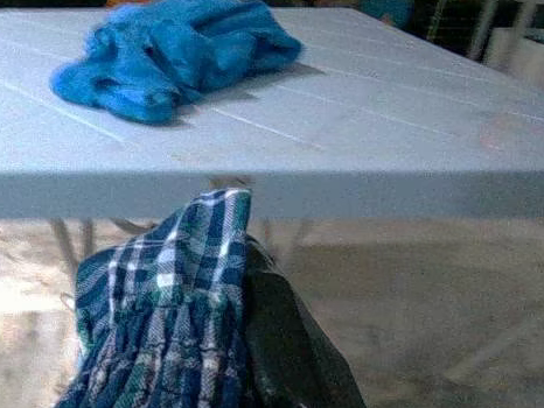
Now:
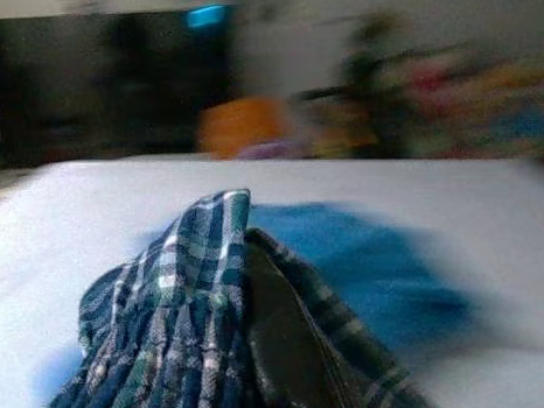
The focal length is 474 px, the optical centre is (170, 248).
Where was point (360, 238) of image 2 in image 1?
[229, 4]
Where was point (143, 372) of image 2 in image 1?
on the gripper
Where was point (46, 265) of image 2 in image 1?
[8, 58]
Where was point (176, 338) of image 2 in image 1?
on the gripper
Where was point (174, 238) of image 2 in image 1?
on the gripper
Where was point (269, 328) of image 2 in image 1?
on the gripper
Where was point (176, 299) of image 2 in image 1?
on the gripper
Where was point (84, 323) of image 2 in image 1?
on the gripper
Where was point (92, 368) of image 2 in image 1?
on the gripper
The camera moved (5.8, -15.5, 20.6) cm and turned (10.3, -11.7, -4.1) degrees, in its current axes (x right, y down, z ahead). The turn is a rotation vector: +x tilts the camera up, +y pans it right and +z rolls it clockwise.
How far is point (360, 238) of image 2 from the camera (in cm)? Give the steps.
Same point in image 1: (229, 4)
Lens distortion: small
Corrected for the turn = (229, 4) rotated by (-10.3, 11.7, 4.1) degrees = (338, 103)
Parallax in y = 103 − 238 = -135 px
Pixels from centre = 103 − 248 = -145 px
Depth = (focal length × move down − pixels from centre × move ahead) / parallax = (474 × (-15.5) − (-145) × 20.6) / (-135) = (-7347 − (-2987)) / (-135) = -4360 / (-135) = 32.3 cm
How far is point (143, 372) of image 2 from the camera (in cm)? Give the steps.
Same point in image 1: it moves with the camera, so can't triangulate
Depth by eye ≈ 6.5 cm
